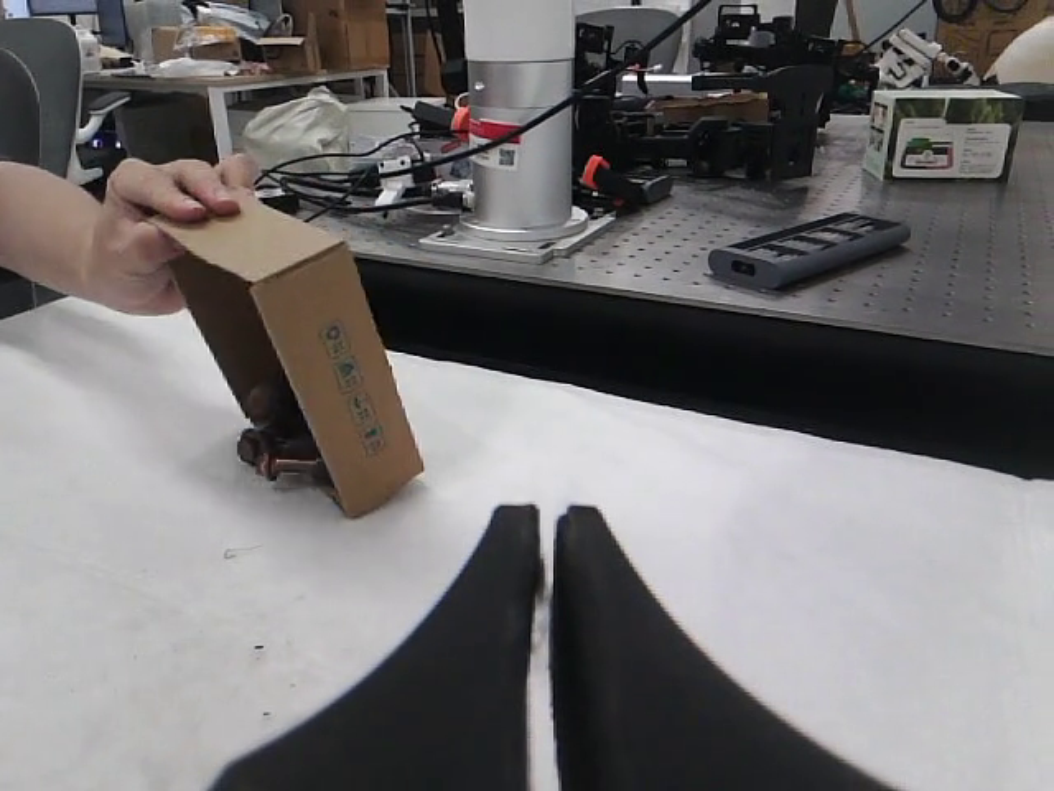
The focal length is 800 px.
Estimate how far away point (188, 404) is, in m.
0.609
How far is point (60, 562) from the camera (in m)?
0.440
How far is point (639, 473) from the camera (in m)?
0.504
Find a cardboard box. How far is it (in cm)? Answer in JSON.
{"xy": [269, 284], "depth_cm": 36.4}
